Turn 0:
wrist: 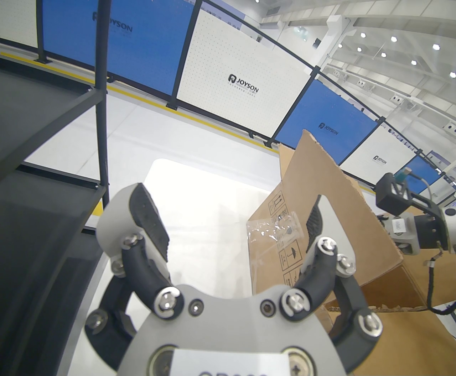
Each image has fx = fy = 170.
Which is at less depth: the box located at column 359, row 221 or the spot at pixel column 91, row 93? The closer one is the box located at column 359, row 221.
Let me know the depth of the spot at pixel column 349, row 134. Maybe 2.71 meters.
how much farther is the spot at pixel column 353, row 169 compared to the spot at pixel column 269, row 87 About 1.16 meters further away.
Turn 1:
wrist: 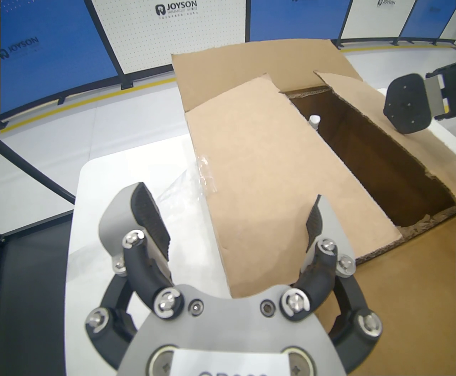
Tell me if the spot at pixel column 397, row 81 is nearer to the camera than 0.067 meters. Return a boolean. false
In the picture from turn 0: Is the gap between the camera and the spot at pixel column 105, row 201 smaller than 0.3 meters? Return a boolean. false
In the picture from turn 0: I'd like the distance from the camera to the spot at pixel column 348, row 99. Looks like 2.51 meters.
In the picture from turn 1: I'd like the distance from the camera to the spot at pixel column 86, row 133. Depth: 1.47 meters.
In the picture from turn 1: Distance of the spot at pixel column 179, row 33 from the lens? Maybe 1.69 meters.
